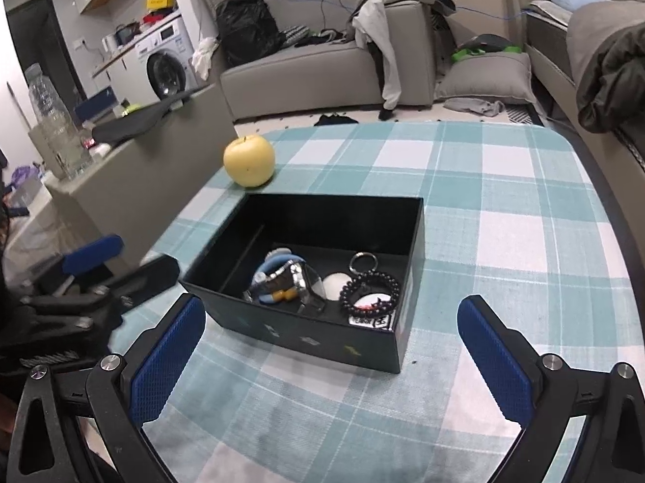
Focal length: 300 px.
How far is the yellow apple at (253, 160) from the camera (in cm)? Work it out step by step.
Real span ≈ 7.6 cm
Edge pixels: (223, 168), (275, 156)
Apparent span = √((275 - 223)² + (168 - 156)²) = 53 px
Distance from the camera = focal length × real span / apparent span = 300 × 7.6 / 53 = 43.0 cm
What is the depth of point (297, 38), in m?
1.631
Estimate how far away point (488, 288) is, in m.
0.230
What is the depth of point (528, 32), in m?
1.166
